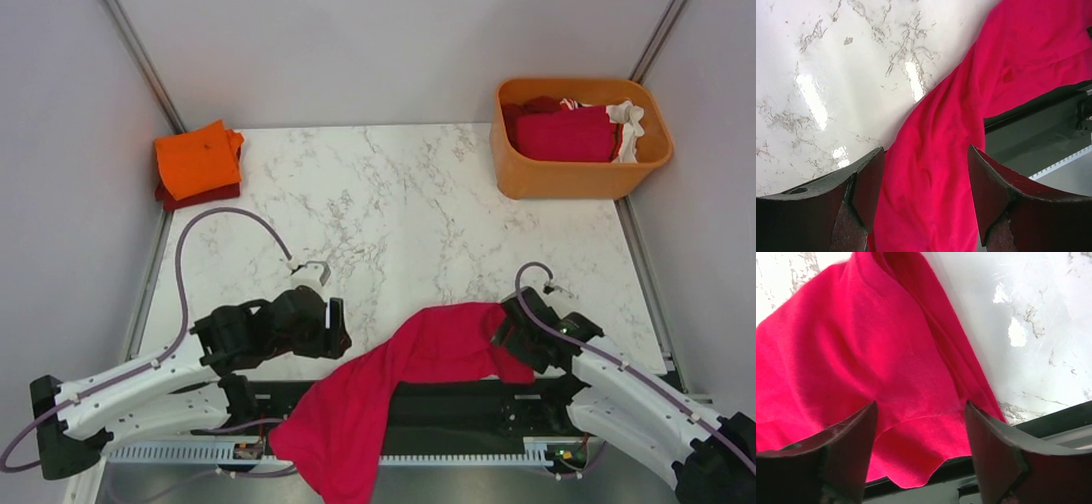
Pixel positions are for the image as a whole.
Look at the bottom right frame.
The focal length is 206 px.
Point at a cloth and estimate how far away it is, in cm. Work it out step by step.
Position in the image: (861, 367)
Opposite edges: (806, 283), (908, 488)
Apparent size = sqrt((908 - 806)^2 + (488 - 283)^2) = 229 px
True size: about 16.4 cm
Distance = focal length * true size / apparent size = 206 * 16.4 / 229 = 14.8 cm
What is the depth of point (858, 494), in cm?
10.3
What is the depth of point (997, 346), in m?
0.13
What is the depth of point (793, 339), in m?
0.13
